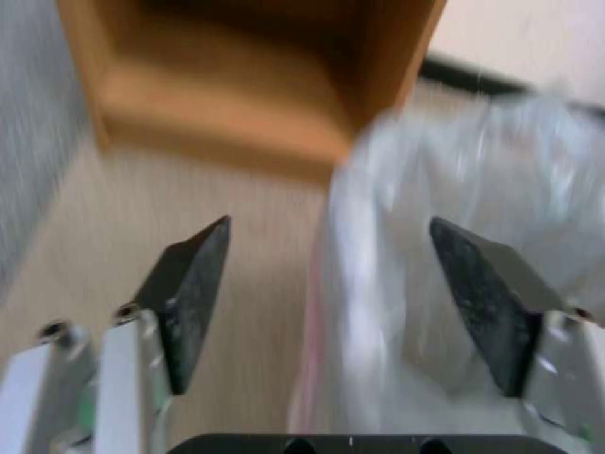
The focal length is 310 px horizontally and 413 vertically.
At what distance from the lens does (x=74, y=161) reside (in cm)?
42.3

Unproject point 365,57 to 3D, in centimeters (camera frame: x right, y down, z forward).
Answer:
(10.8, -21.7, 52.9)

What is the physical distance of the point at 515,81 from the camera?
2.538 ft

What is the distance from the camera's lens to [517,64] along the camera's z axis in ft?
2.422

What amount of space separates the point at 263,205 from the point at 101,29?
26.4 centimetres

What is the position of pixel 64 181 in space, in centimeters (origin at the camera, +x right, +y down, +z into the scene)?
(-31.5, -4.4, 40.5)

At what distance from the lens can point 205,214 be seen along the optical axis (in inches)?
16.96

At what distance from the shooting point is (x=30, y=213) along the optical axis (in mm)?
376

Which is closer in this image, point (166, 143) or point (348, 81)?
point (166, 143)

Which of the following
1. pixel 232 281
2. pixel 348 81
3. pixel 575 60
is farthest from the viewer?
pixel 575 60

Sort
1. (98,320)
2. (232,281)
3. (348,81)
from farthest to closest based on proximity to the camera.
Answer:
1. (348,81)
2. (232,281)
3. (98,320)

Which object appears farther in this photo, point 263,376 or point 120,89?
point 120,89

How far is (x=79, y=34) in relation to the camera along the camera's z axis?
1.114 feet

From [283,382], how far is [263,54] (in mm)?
399

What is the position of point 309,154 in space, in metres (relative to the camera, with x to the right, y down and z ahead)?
(0.010, -0.077, 0.444)

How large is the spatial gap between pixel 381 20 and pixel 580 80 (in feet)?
2.135

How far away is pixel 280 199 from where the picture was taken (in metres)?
0.475

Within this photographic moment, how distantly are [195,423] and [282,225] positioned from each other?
22.4 cm

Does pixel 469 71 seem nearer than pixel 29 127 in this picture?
No

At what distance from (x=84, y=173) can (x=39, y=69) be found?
0.193 m

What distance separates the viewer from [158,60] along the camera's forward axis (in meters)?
0.455

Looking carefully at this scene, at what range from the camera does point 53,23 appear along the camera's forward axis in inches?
21.33

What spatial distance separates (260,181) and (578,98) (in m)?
0.877
